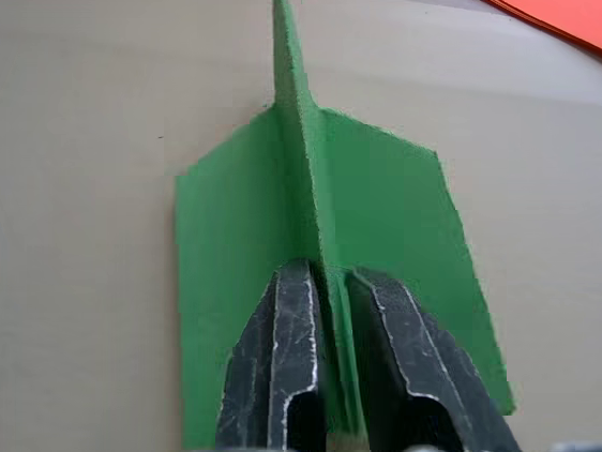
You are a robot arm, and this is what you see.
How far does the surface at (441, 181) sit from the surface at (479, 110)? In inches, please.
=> 2.2 inches
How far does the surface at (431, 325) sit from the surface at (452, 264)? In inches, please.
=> 2.7 inches
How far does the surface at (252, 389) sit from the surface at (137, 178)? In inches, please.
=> 3.9 inches
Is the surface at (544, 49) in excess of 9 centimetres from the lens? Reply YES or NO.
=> YES
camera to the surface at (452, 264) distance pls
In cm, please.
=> 13.4 centimetres
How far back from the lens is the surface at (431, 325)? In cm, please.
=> 7.1 centimetres
